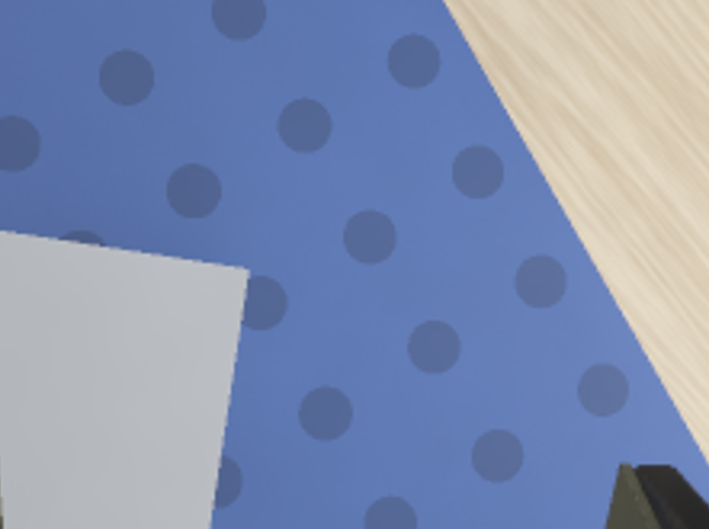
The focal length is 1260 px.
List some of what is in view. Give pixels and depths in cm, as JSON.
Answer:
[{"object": "block", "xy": [97, 421], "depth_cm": 27.9}]

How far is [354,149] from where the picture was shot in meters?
0.34

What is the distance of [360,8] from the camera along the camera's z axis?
33.6 centimetres

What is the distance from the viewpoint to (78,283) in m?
0.28

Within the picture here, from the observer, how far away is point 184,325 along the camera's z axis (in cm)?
28.3

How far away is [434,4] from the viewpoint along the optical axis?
1.115 feet
